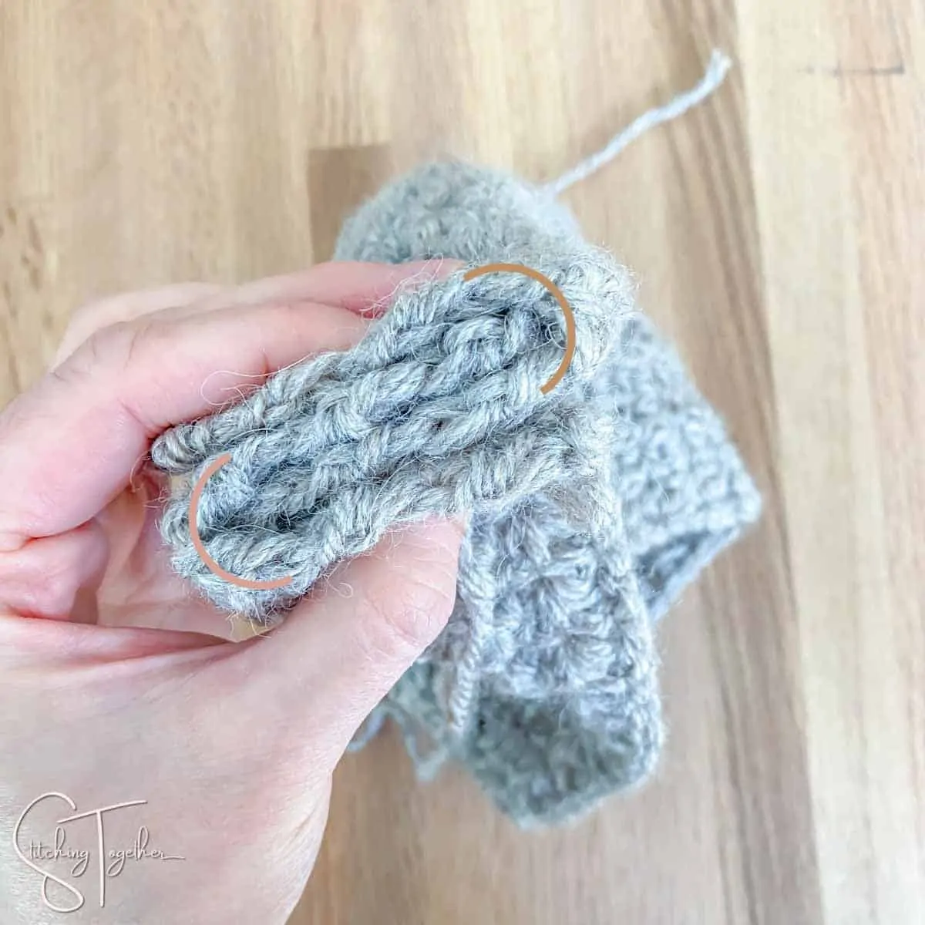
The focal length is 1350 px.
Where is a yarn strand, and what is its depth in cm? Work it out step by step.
Position in the image: (646, 125)
Endpoints: (547, 193), (731, 62)
Size in pixels = √((731 − 547)² + (193 − 62)²) = 226 px
True size ≈ 6.5 cm
Depth = focal length × true size ÷ size in pixels = 1350 × 6.5 ÷ 226 = 38.8 cm
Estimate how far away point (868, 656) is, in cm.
37.4
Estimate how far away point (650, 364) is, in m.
0.35
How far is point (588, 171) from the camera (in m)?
0.39
